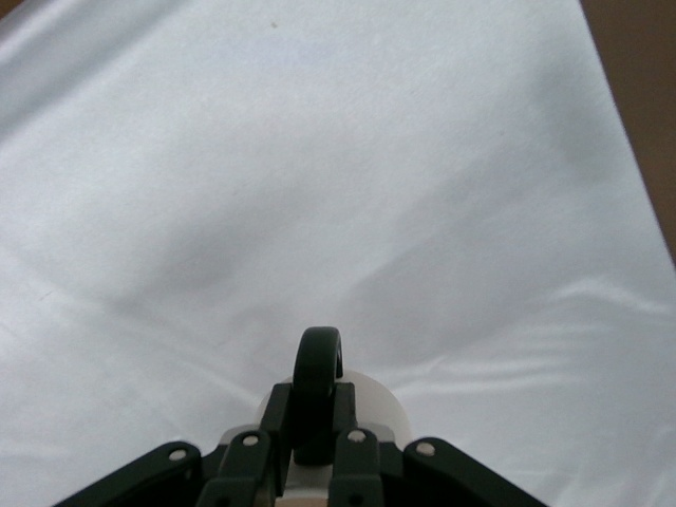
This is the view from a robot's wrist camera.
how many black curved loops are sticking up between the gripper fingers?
there is one black curved loop.
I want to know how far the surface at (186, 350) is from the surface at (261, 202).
I'd say 13.2 cm.
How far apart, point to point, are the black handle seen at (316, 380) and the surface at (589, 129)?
Looks like 23.1 cm.
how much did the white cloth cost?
can't tell from the photo
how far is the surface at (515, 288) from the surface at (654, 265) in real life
About 9.7 cm, straight-line.
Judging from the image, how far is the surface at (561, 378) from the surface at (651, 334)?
That's roughly 7.3 cm.
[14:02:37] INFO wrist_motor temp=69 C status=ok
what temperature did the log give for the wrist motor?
the log gives the wrist motor temperature as 69 c.
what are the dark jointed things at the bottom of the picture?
they look like the black fingers of the gripper.
